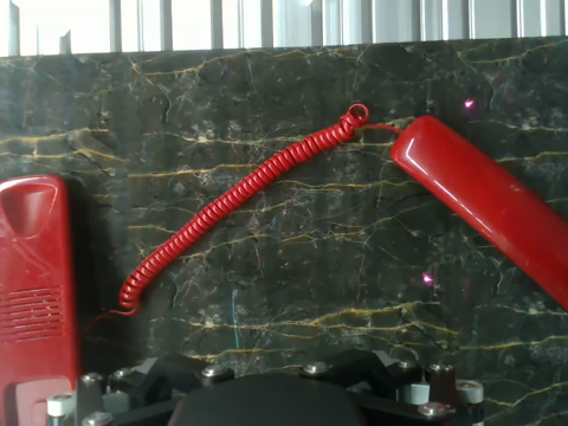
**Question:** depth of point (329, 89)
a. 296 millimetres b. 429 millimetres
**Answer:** b

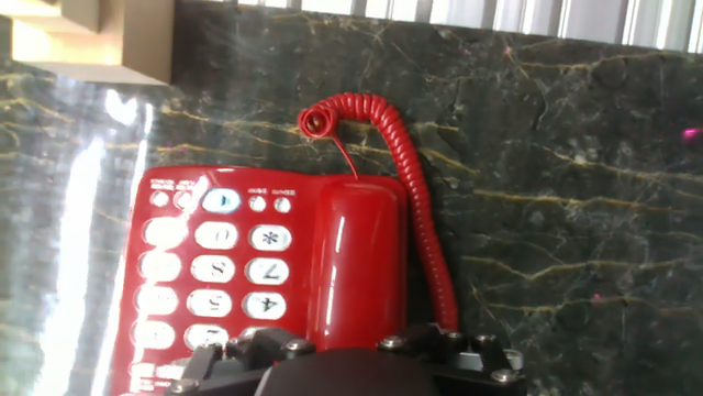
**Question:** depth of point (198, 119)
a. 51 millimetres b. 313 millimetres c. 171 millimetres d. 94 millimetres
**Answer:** b

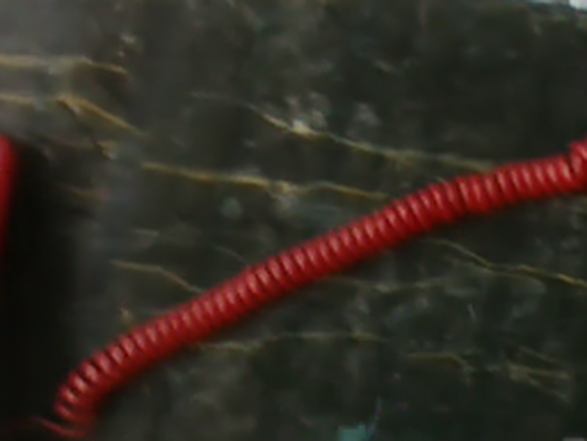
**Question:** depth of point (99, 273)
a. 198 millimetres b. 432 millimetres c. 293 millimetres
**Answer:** b

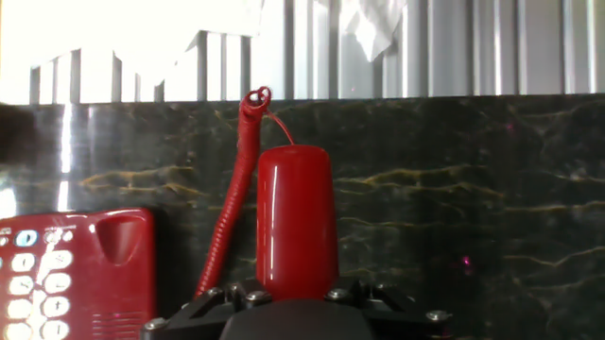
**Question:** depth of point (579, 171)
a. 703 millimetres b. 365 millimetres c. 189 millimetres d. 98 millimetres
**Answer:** b

